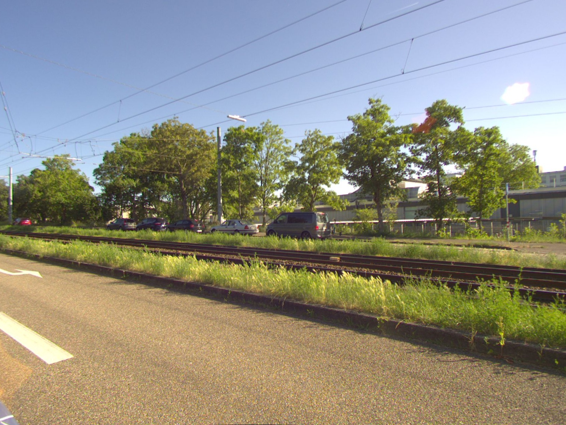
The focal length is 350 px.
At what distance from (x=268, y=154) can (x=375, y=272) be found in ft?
100

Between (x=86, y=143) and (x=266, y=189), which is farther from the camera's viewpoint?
(x=266, y=189)

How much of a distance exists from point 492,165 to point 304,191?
589 inches

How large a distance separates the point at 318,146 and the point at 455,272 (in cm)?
2730

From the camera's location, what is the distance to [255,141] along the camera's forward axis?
3742 cm

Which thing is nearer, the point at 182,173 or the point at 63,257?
the point at 63,257

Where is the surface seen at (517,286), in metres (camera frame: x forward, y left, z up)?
(7.56, -4.74, -1.47)

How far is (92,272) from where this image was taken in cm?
933

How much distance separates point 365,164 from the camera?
24.6 m

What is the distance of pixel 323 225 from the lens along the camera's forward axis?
23714mm

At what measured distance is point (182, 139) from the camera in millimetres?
41255

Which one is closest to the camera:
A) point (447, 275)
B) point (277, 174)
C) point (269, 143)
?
point (447, 275)

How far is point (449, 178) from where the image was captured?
92.8 feet

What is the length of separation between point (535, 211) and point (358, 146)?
26167mm

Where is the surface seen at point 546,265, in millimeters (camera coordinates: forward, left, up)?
(10084, -7080, -1400)

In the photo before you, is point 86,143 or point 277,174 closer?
point 86,143

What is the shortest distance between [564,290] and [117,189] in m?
56.2

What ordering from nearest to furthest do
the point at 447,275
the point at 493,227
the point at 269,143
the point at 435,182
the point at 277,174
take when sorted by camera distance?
the point at 447,275, the point at 435,182, the point at 277,174, the point at 269,143, the point at 493,227

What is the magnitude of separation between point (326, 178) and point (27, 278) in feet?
87.1

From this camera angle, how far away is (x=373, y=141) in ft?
89.7

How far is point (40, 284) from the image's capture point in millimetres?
7576

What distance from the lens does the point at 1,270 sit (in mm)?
9605

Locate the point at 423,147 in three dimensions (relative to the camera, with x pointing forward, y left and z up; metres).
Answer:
(26.13, -10.04, 4.52)
